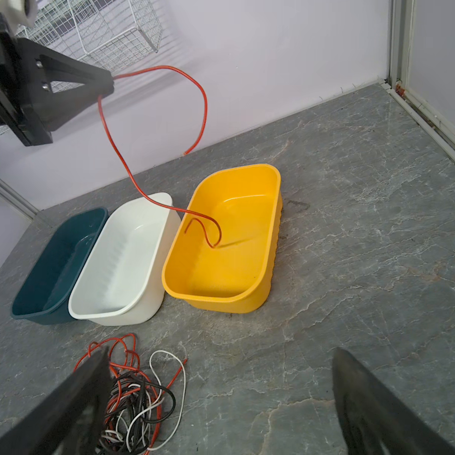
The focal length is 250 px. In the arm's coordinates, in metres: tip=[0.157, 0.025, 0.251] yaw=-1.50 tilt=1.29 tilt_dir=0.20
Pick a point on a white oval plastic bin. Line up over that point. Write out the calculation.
White oval plastic bin: at (116, 296)
Spot straight below the gripper: (319, 444)
Offset right in the picture ≈ -0.313 m
Offset up in the picture ≈ 0.220 m
Picture right, in the arm's axes = (cos(yaw), sin(yaw)) = (cos(-1.50), sin(-1.50)) = (0.071, -0.997)
Picture up, in the arm's axes = (-sin(yaw), cos(yaw)) = (0.997, 0.071)
Move = offset right × picture right + offset up × picture up = -0.313 × (0.071, -0.997) + 0.220 × (0.997, 0.071) = (0.197, 0.328) m
Goal = tip + move = (0.157, 0.025) + (0.197, 0.328) = (0.354, 0.353) m
Length of the move = √(0.197² + 0.328²) = 0.383 m
Already lined up (within 0.02 m)? 0.383 ≥ 0.02, so no
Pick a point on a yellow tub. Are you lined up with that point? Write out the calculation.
Yellow tub: at (220, 278)
Spot straight below the gripper: (319, 444)
Offset right in the picture ≈ -0.098 m
Offset up in the picture ≈ 0.198 m
Picture right, in the arm's axes = (cos(yaw), sin(yaw)) = (cos(-1.50), sin(-1.50)) = (0.071, -0.997)
Picture up, in the arm's axes = (-sin(yaw), cos(yaw)) = (0.997, 0.071)
Move = offset right × picture right + offset up × picture up = -0.098 × (0.071, -0.997) + 0.198 × (0.997, 0.071) = (0.190, 0.112) m
Goal = tip + move = (0.157, 0.025) + (0.190, 0.112) = (0.347, 0.137) m
Length of the move = √(0.190² + 0.112²) = 0.221 m
Lined up (within 0.02 m)? 0.221 ≥ 0.02, so no
